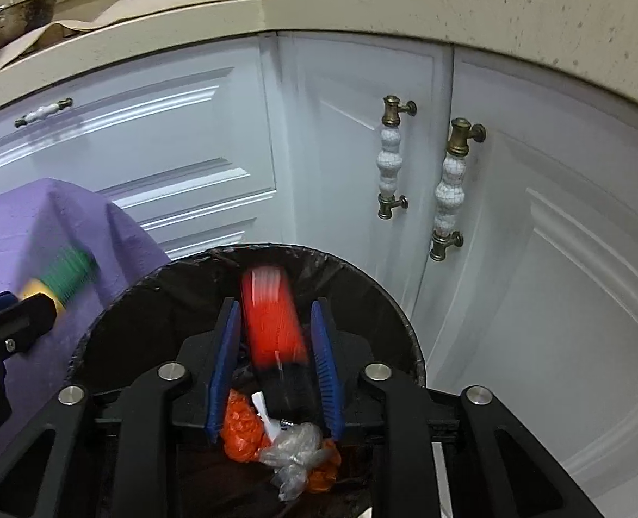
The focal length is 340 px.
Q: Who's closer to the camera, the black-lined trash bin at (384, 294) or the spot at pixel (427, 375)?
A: black-lined trash bin at (384, 294)
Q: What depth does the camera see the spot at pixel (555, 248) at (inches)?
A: 7.0
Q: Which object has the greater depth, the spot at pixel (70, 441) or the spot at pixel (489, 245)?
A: spot at pixel (489, 245)
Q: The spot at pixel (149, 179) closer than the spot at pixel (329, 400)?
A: No.
